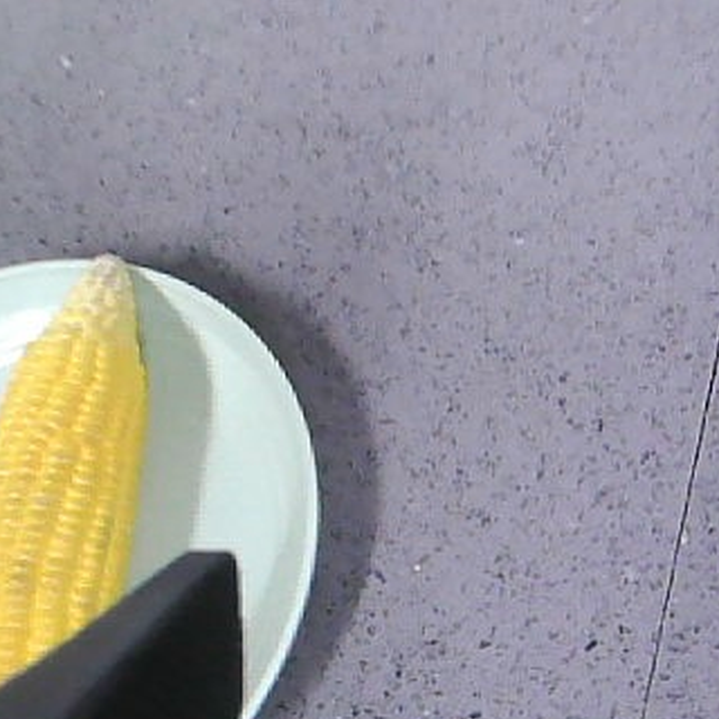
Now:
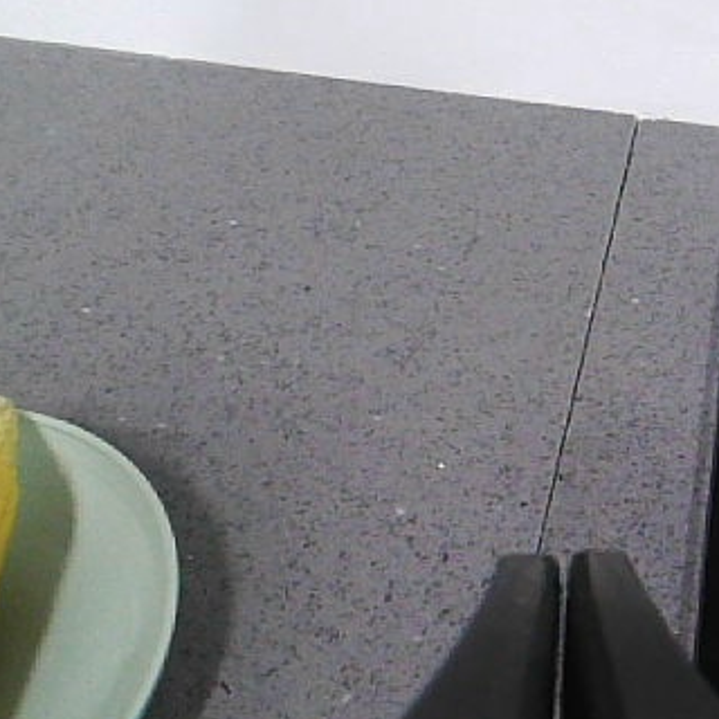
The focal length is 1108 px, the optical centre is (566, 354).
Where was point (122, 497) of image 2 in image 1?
[250, 372]
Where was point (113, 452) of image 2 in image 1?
[235, 319]
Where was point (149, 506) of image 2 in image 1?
[278, 383]
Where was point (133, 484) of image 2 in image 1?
[260, 355]
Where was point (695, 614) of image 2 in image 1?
out of view
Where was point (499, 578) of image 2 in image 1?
on the gripper
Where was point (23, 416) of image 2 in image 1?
[136, 275]
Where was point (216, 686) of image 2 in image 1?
[371, 574]
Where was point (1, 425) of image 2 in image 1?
[112, 299]
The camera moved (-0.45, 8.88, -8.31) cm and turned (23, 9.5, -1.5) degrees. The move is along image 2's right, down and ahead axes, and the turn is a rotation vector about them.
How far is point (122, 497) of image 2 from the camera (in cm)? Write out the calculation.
Same point in image 1: (250, 372)
Lens distortion: small
With the camera's turn undone = (250, 372) rotated by (-23, -9.5, 1.5) degrees = (-12, 852)
Disparity in y = 852 - 497 = 355 px
Pixels from centre = 852 - 354 = 498 px
Depth = (focal length * move down - pixels from centre * move ahead) / disparity = (1108 * 8.88 - 498 * (-8.31)) / 355 = (9839.04 - (-4138.38)) / 355 = 13977.42 / 355 = 39.4 cm
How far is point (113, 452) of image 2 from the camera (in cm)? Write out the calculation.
Same point in image 1: (235, 319)
Lens distortion: small
With the camera's turn undone = (235, 319) rotated by (-23, -9.5, 1.5) degrees = (-19, 786)
Disparity in y = 786 - 452 = 334 px
Pixels from centre = 786 - 354 = 432 px
Depth = (focal length * move down - pixels from centre * move ahead) / disparity = (1108 * 8.88 - 432 * (-8.31)) / 334 = (9839.04 - (-3589.92)) / 334 = 13428.96 / 334 = 40.2 cm
